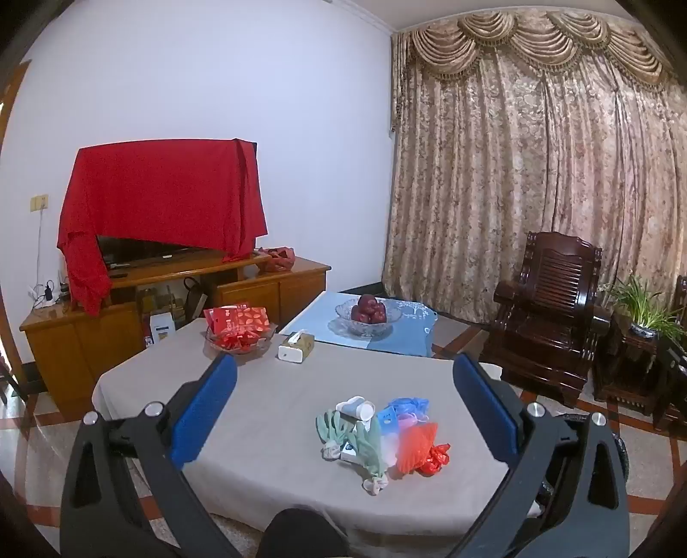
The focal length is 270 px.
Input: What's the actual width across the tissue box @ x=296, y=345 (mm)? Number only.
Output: 98
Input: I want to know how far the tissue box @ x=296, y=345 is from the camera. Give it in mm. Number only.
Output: 832
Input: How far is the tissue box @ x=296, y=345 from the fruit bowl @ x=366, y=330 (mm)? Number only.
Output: 290
